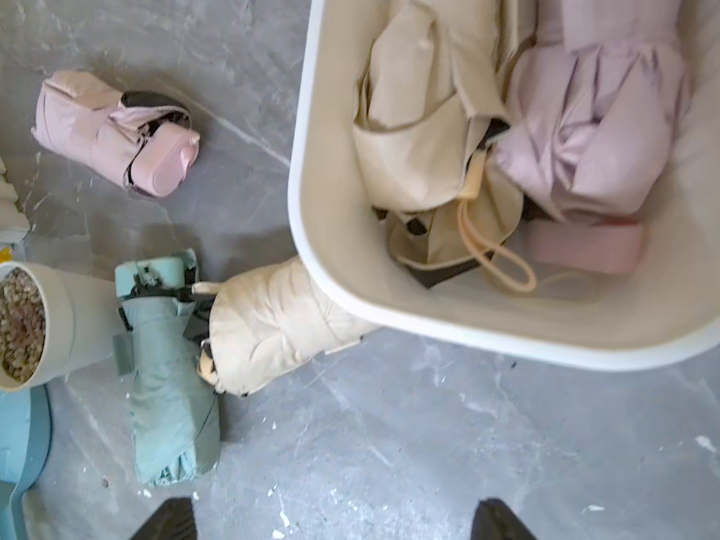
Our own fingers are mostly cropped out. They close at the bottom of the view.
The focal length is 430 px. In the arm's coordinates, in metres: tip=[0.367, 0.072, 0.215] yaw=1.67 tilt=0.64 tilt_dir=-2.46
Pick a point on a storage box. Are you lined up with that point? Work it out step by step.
Storage box: at (525, 350)
Going straight down, the gripper lands at: (445, 380)
Offset right in the picture ~ 0.043 m
Offset up in the picture ~ 0.032 m
Picture right, in the arm's axes = (cos(yaw), sin(yaw)) = (cos(1.67), sin(1.67)) = (-0.099, 0.995)
Picture up, in the arm's axes = (-sin(yaw), cos(yaw)) = (-0.995, -0.099)
Move = offset right * picture right + offset up * picture up = 0.043 * (-0.099, 0.995) + 0.032 * (-0.995, -0.099) = (-0.036, 0.040) m
Goal = tip + move = (0.367, 0.072) + (-0.036, 0.040) = (0.331, 0.112) m
Length of the move = sqrt((-0.036)**2 + 0.040**2) = 0.054 m
Lined up (within 0.02 m)? 0.054 >= 0.02, so no
